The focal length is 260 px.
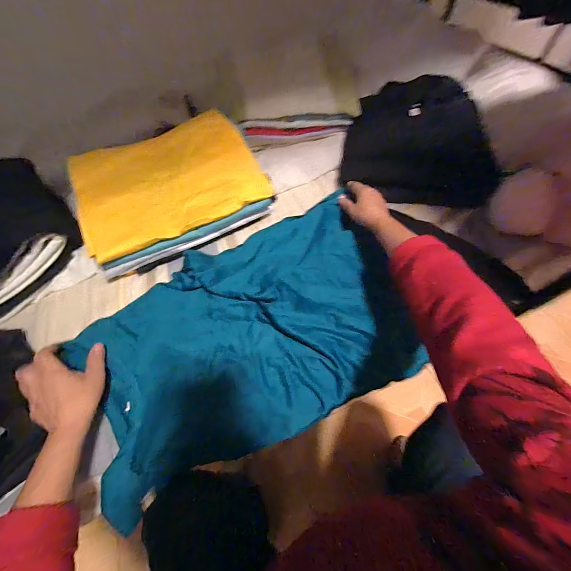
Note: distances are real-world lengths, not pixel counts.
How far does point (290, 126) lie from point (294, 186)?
0.449 ft

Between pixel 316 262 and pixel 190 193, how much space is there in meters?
0.284

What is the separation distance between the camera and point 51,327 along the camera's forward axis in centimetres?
47.7

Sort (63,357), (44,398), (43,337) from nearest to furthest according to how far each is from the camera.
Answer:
(44,398) < (63,357) < (43,337)

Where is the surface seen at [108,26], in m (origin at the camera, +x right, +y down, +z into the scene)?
(-0.426, -0.623, 0.618)

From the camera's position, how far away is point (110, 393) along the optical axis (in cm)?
40.3

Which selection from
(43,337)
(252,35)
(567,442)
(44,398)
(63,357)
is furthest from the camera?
(252,35)

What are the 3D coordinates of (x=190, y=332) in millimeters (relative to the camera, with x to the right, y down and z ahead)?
(-164, 82, 445)

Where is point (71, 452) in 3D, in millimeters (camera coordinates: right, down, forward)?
(-257, 201, 309)

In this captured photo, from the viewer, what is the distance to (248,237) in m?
0.550

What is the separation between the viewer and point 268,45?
0.647 m

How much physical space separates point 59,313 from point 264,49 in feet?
2.517

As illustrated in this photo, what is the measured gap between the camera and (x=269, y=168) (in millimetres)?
618

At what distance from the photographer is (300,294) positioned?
46.0 centimetres

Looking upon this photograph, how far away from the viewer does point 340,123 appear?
0.608 metres

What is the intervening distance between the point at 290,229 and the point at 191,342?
0.298 metres

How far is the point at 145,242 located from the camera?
0.469m

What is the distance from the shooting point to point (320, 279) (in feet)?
1.582

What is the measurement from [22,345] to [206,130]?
1.713 ft

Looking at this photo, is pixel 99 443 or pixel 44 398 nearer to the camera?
pixel 44 398

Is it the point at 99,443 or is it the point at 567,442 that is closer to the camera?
the point at 567,442

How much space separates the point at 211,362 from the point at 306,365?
158 mm

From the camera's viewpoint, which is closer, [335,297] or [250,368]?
[250,368]
